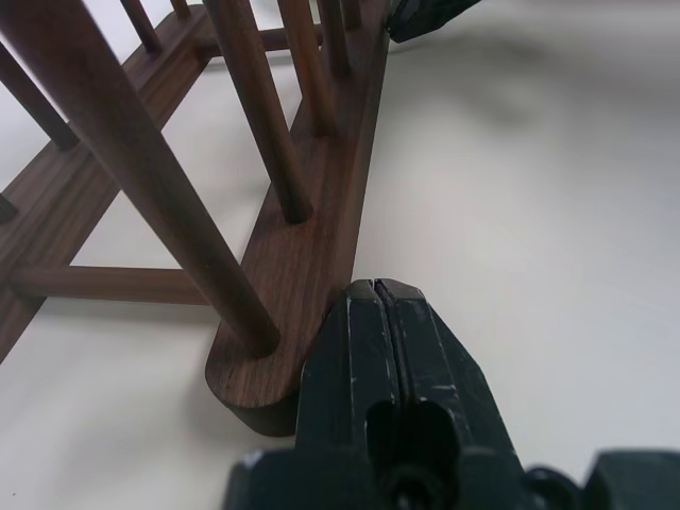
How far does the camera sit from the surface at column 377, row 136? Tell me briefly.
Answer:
About 6 inches.
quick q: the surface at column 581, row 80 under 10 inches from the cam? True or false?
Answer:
True
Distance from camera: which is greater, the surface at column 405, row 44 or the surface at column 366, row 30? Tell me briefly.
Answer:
The surface at column 405, row 44 is the farther one.
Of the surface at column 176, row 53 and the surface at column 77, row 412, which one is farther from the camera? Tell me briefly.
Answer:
I'd go with the surface at column 176, row 53.
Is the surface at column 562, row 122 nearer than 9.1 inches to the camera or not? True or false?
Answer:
True
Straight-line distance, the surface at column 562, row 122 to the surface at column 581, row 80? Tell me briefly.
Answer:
I get 1 inch.
